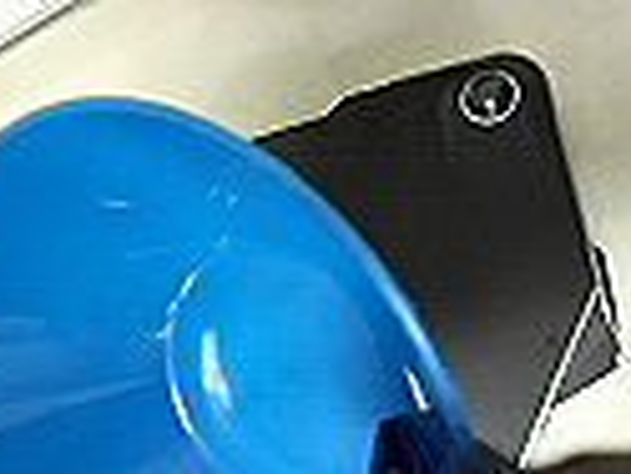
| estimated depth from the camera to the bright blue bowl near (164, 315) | 191 millimeters. |
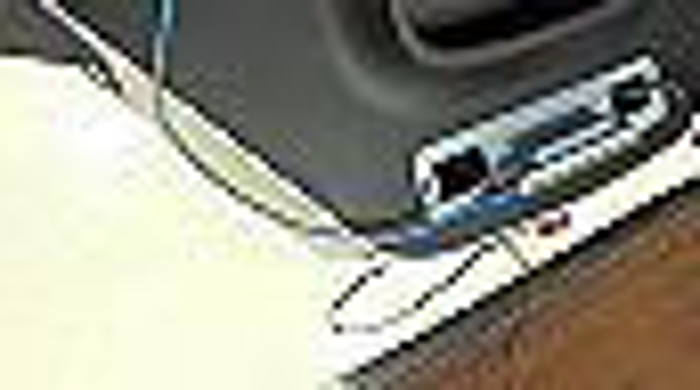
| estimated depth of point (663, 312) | 1133 millimeters. |
